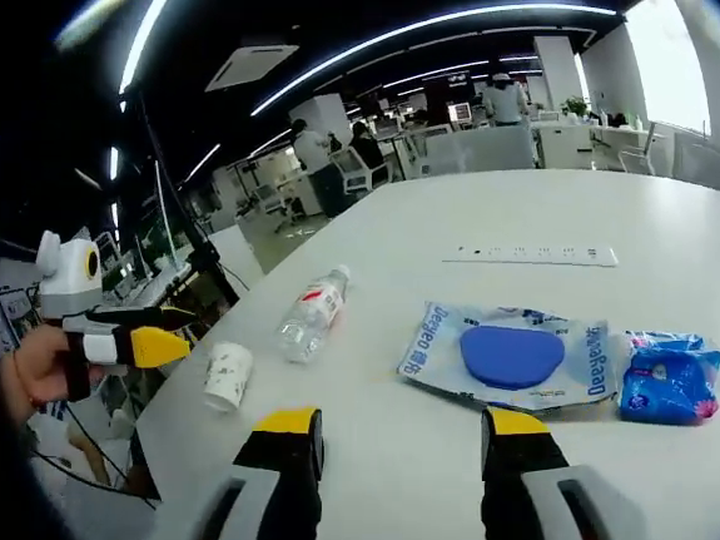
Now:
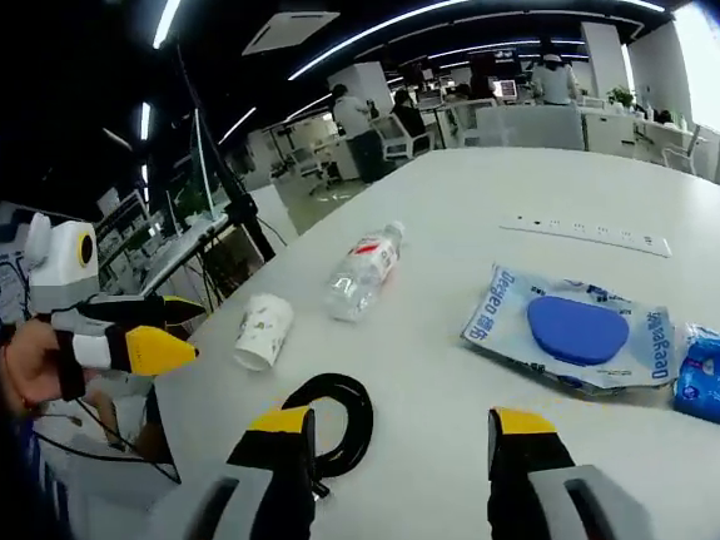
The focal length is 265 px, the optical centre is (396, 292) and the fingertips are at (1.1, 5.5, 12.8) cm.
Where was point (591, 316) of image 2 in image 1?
[525, 340]
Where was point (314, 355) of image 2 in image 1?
[274, 395]
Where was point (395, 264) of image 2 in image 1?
[341, 307]
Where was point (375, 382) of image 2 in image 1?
[326, 418]
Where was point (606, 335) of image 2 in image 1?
[540, 357]
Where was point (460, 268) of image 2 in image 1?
[400, 306]
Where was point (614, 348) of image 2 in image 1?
[549, 369]
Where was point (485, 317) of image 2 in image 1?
[418, 352]
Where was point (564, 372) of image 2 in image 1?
[493, 399]
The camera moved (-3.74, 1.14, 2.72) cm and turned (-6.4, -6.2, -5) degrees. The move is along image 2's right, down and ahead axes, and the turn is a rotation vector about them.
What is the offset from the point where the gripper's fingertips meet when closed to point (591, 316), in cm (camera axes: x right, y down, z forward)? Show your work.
Same point in image 1: (525, 340)
Lens distortion: too large to triangulate
Depth by eye ~ 20.7 cm
Right of the camera ~ 19.1 cm
Down from the camera ~ 2.4 cm
Offset = (right, down, depth) - fingertips = (19.1, 2.4, 20.7) - (1.1, 5.5, 12.8) = (18.0, -3.1, 7.9) cm
Between the fingers? no
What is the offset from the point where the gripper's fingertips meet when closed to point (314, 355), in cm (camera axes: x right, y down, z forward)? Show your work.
Same point in image 1: (274, 395)
Lens distortion: too large to triangulate
Depth by eye ~ 29.5 cm
Right of the camera ~ -9.6 cm
Down from the camera ~ 7.4 cm
Offset = (right, down, depth) - fingertips = (-9.6, 7.4, 29.5) - (1.1, 5.5, 12.8) = (-10.7, 1.9, 16.7) cm
Between the fingers? no
